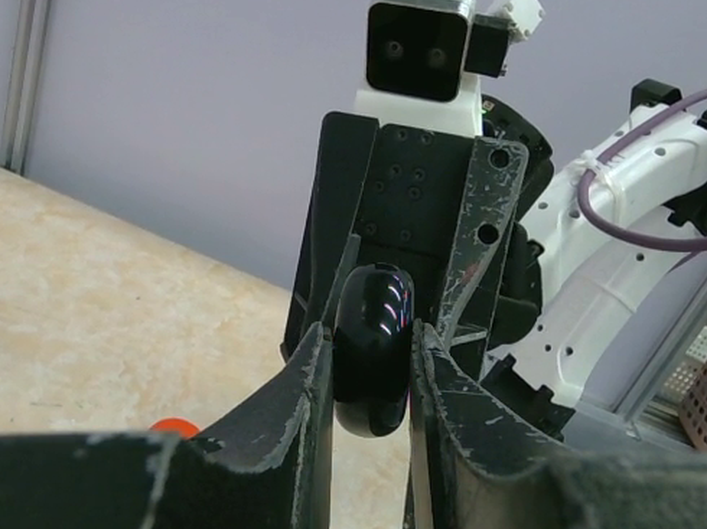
Out of the point at (x=450, y=261) and the point at (x=156, y=182), which one is the farther away?
Answer:
The point at (x=156, y=182)
In this picture, how far from the camera is the point at (x=104, y=228)? Spell it out.
Answer:
Seventy-nine centimetres
Tell me the distance between the camera and the point at (x=155, y=404). Spell it out.
Answer:
Fifty-four centimetres
is the point at (x=426, y=20) nearer to camera compared to the point at (x=296, y=117)
Write 1 for yes and 0 for no.
Answer:
1
For this image, is the point at (x=33, y=203) less than 200 centimetres away from the camera? Write 1 for yes and 0 for no.
Answer:
1
Roughly how far is the point at (x=33, y=203) from the point at (x=155, y=404) in the actual scene? Spell it out.
Answer:
Forty-one centimetres
